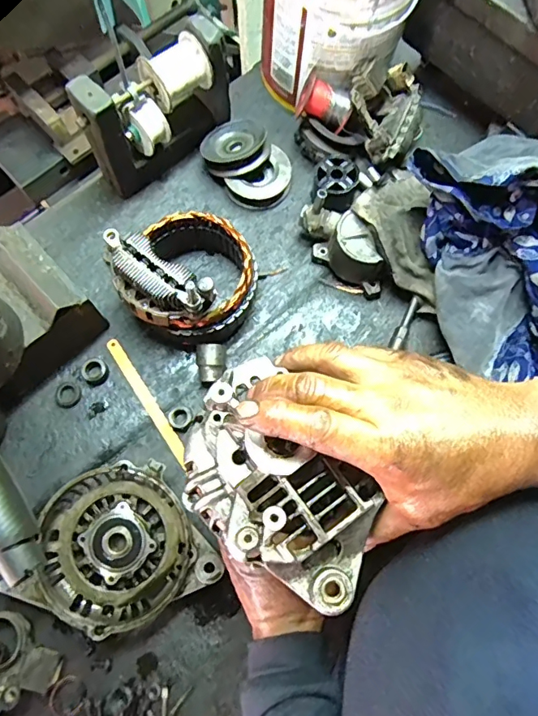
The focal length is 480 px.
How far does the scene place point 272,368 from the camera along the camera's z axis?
32.0cm

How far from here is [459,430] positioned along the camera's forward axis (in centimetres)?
25.9

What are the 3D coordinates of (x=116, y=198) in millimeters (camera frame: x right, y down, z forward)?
(-182, -191, 574)

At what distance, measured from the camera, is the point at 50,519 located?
1.489ft

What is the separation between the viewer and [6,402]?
0.49 meters

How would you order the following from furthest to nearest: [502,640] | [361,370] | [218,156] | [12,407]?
[218,156]
[12,407]
[361,370]
[502,640]

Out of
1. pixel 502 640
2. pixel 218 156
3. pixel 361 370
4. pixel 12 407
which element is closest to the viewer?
pixel 502 640

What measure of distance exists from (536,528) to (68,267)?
523 millimetres

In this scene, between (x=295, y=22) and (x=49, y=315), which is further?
(x=295, y=22)

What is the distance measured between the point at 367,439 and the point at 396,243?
0.31m

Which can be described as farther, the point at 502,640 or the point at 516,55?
the point at 516,55

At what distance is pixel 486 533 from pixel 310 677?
6.51 inches

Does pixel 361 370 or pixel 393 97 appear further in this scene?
pixel 393 97

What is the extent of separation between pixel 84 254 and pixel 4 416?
8.06 inches

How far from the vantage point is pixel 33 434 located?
1.629 feet

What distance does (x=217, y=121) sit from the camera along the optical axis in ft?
1.89

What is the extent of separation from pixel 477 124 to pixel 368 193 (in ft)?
0.75

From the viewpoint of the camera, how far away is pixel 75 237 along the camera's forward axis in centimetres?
56.4

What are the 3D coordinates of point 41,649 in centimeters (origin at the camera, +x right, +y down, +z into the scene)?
(-20.5, 26.3, 43.0)

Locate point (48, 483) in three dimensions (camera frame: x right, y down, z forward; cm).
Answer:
(-22.2, 12.7, 48.2)

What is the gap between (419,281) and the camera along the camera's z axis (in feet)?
1.67

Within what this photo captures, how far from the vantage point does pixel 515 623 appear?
21.7 cm

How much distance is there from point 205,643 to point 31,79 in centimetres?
86.3
